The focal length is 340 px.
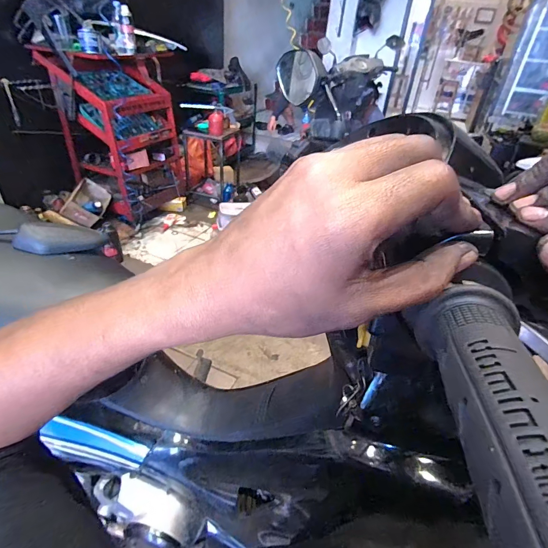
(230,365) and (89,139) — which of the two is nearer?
(230,365)

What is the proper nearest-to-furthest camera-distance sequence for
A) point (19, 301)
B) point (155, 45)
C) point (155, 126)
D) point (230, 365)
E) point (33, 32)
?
point (19, 301), point (230, 365), point (33, 32), point (155, 45), point (155, 126)

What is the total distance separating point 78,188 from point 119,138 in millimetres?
436

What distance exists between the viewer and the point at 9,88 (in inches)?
63.95

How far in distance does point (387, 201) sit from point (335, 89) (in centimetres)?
244.5

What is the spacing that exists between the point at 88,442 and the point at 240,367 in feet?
2.670

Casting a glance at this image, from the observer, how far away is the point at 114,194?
2.143 meters

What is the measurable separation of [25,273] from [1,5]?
174.6 centimetres

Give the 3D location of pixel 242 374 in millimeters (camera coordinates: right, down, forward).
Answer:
(-125, 391, 1386)

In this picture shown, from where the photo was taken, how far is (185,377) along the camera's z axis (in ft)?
2.513

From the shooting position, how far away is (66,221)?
6.466ft

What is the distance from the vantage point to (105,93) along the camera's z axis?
1832mm

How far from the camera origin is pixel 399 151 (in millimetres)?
130

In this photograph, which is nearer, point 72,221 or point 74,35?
point 74,35

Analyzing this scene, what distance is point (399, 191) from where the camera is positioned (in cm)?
11.9

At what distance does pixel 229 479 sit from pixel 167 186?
2117 mm

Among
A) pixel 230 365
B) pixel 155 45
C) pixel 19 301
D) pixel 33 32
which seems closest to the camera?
pixel 19 301

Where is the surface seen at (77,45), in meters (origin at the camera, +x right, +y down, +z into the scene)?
(-0.974, -1.142, 1.664)

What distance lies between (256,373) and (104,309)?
49.63 inches

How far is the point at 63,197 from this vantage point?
6.636ft

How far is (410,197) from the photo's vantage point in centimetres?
12.0

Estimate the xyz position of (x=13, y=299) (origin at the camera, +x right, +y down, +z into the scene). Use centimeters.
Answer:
(-42.3, 3.9, 57.4)
